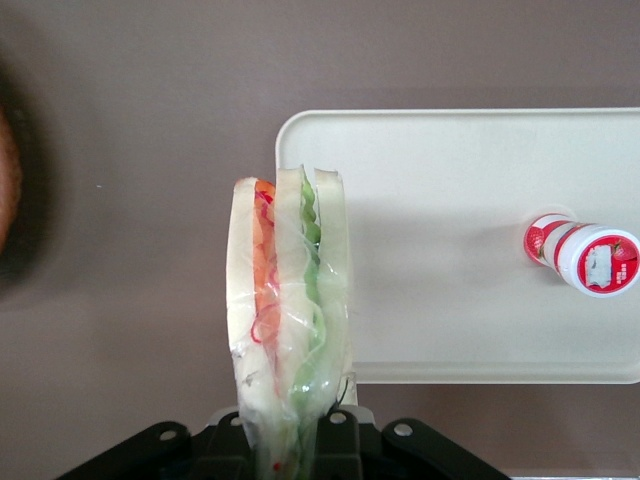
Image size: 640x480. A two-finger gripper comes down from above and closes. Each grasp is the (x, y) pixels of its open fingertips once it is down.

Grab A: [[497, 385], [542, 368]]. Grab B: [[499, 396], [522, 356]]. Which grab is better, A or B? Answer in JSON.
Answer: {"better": "B", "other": "slips"}

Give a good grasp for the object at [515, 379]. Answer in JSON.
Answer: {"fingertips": [[519, 387], [522, 365]]}

